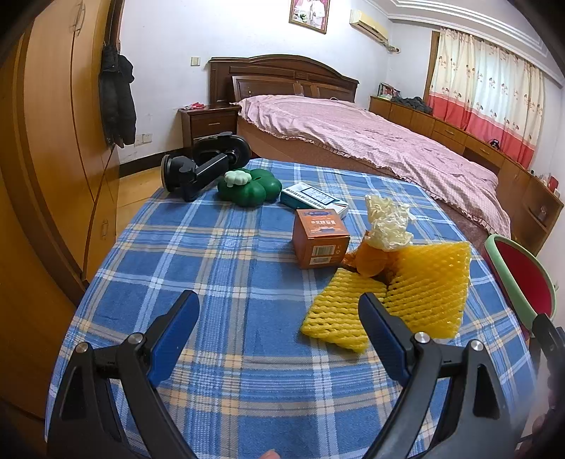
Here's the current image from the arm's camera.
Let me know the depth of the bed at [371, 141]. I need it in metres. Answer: 0.972 metres.
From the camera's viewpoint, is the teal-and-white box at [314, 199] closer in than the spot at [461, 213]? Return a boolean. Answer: True
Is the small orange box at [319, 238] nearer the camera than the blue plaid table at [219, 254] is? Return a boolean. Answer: True
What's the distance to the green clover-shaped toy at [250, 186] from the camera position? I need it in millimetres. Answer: 293 millimetres.
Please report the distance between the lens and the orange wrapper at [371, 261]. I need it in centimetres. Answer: 20.0 centimetres.
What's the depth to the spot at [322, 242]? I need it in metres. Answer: 0.197 metres.
